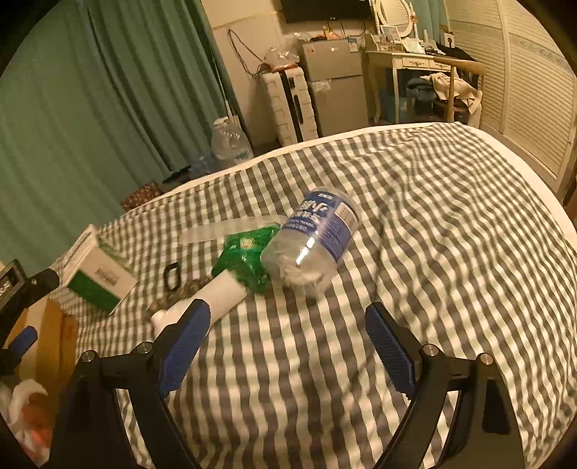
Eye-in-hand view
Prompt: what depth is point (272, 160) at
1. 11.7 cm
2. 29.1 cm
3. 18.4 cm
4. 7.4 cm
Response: 2

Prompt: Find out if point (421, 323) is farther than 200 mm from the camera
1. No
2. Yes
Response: 1

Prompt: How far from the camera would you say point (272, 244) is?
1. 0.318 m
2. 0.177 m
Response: 2

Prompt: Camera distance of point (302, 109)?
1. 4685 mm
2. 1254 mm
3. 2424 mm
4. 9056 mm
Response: 2

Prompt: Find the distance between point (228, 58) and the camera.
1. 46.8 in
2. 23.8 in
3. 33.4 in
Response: 1

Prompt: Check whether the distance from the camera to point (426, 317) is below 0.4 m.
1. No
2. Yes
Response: 2

